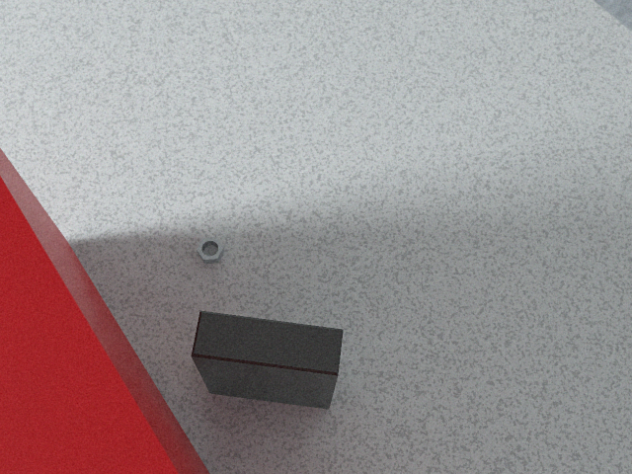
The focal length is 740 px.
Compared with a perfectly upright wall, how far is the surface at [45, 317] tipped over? 90°
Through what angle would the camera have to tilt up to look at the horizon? 67°
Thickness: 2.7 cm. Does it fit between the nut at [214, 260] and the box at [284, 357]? yes
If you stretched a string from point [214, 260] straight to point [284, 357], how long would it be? 8.3 cm
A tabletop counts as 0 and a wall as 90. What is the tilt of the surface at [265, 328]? 0°
